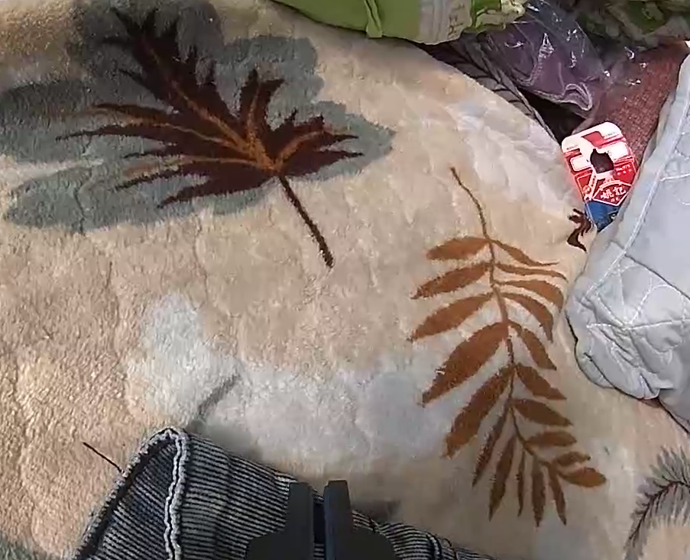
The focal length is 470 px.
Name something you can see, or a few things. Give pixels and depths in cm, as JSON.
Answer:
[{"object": "beige leaf-print blanket", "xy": [5, 346], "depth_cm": 9.7}, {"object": "red packet", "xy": [603, 171], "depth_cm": 34.5}]

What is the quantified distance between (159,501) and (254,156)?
0.417 feet

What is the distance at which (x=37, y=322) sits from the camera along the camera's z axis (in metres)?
0.105

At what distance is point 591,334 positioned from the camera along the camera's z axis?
249mm

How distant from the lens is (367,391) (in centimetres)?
14.9

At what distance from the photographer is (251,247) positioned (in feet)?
0.504

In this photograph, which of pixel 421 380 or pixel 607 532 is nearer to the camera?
pixel 421 380

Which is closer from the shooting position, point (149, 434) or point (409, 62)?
point (149, 434)

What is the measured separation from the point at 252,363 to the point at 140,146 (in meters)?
0.086

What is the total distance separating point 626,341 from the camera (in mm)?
246

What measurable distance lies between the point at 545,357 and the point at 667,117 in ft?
0.716

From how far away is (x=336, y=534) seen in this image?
87mm

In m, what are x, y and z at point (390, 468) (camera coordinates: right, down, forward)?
(0.015, 0.058, 0.138)

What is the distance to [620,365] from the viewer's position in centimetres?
25.0

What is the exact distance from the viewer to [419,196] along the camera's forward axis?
214mm

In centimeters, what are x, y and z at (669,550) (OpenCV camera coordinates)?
(23.5, 17.1, 22.9)

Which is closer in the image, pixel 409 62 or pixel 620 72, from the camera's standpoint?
pixel 409 62

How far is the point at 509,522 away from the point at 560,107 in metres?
0.340
